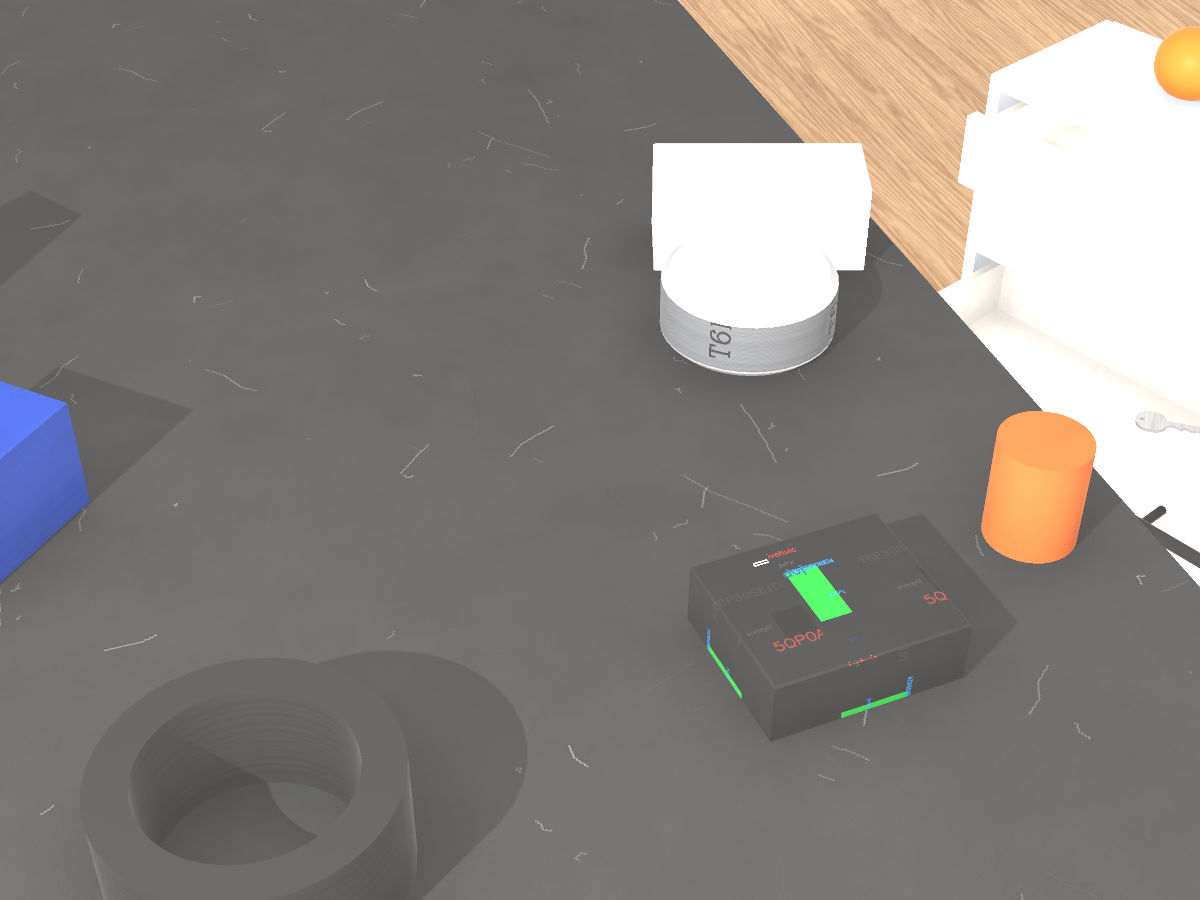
- From the camera, how far is the cylinder at (1038, 486)?
- approximately 716 mm
- Tell me the distance from the viewpoint to the box at (826, 625).
- approximately 670 mm
- What's the camera depth reading for the can at (748, 301)?
- approximately 831 mm
- What's the camera's distance to the spot at (924, 266)?
- approximately 2133 mm
- does the block at (763, 194) exceed 2000 mm in distance from the camera
Answer yes or no.
- no
- Measure the can at (748, 301) to the block at (763, 194), straight line.
- approximately 81 mm
